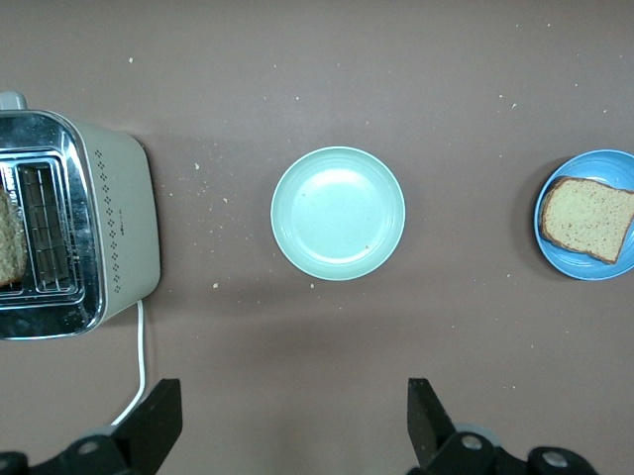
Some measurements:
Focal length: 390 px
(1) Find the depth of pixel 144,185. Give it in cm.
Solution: 53.9cm.
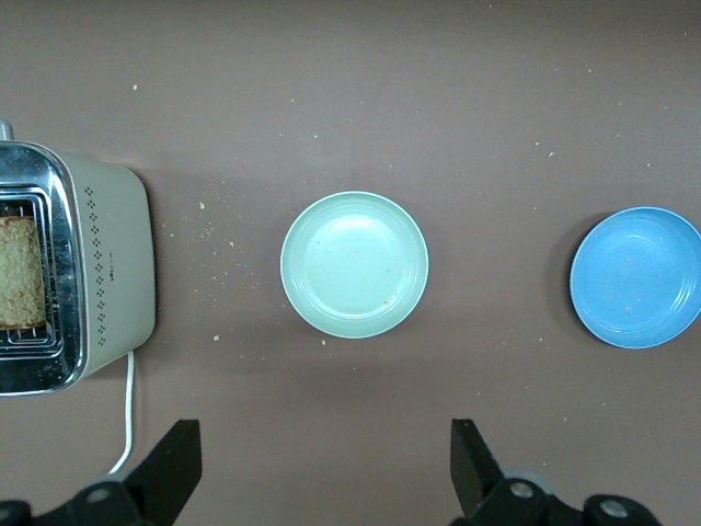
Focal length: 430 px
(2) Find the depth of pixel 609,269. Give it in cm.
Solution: 58.9cm.
